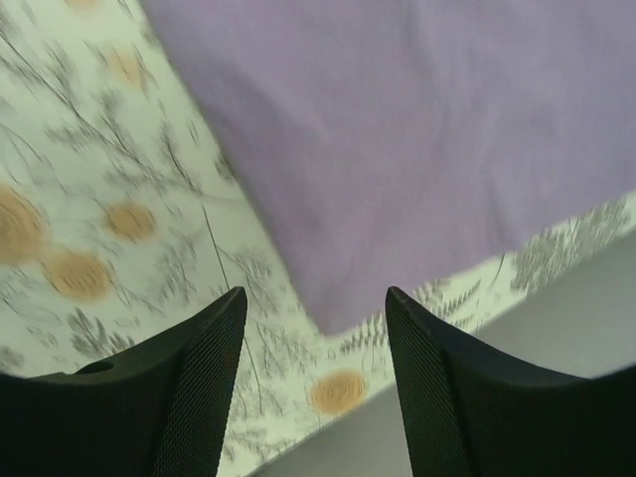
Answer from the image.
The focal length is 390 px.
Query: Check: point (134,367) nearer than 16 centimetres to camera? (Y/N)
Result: Y.
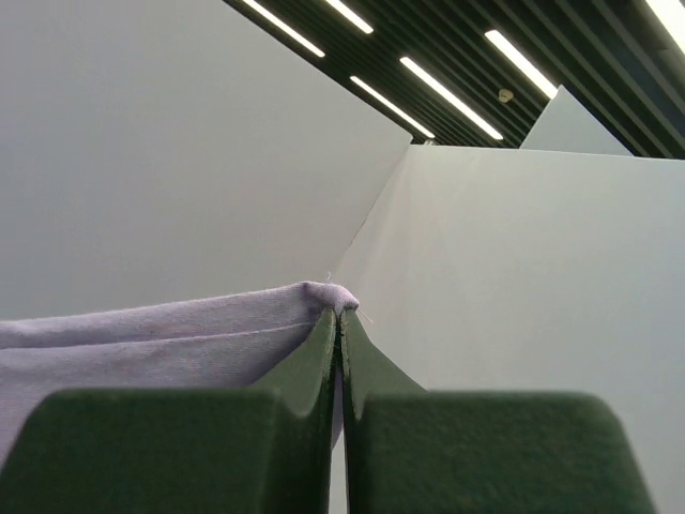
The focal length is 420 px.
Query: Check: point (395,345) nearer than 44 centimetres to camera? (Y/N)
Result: N.
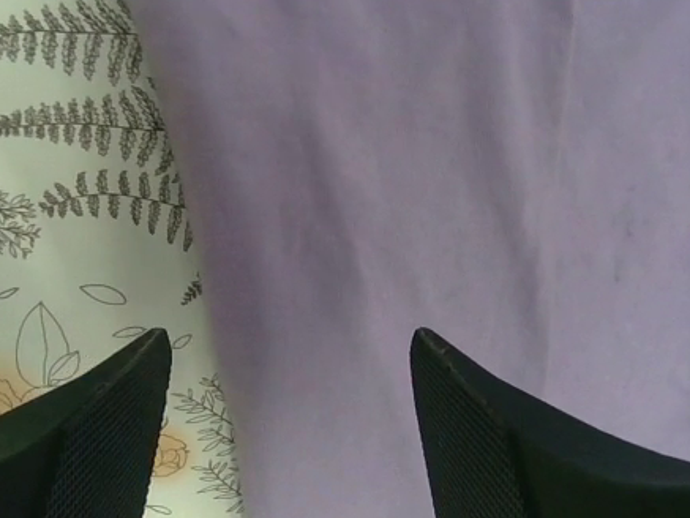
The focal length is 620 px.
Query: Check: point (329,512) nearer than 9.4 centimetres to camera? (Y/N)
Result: N.
